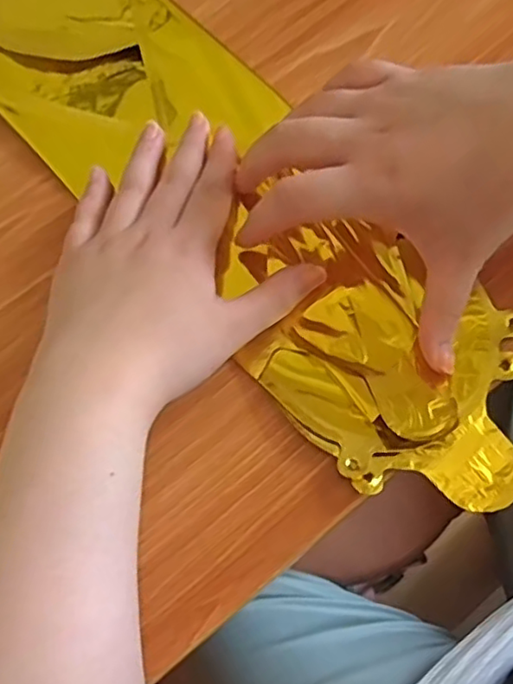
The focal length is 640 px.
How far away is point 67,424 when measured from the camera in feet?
0.858

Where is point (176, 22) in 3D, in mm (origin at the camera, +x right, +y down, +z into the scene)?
(-44, -181, 393)

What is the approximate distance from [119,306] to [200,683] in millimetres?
333

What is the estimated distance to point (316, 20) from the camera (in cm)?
39.7

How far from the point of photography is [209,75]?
381 mm

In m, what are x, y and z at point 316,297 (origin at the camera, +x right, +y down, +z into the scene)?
(0.032, -0.022, 0.338)

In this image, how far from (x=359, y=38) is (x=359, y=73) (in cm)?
8.6

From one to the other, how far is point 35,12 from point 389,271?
0.838 ft

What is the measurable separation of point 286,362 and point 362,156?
0.103 metres

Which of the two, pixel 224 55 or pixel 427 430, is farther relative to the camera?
pixel 224 55

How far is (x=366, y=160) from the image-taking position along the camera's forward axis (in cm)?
28.9

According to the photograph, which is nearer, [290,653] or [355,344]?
[355,344]

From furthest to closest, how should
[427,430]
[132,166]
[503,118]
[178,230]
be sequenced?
1. [132,166]
2. [178,230]
3. [427,430]
4. [503,118]

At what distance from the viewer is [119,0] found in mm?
401

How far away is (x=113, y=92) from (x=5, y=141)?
66mm

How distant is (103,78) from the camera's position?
1.281 feet

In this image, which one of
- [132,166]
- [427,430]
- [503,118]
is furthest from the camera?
[132,166]

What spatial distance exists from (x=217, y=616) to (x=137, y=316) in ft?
0.465

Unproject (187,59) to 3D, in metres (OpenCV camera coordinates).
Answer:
(-0.037, -0.158, 0.386)

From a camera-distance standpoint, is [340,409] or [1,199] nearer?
[340,409]

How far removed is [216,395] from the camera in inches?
12.73

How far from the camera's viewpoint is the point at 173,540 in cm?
29.9

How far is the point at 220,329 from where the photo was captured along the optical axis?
12.06 inches
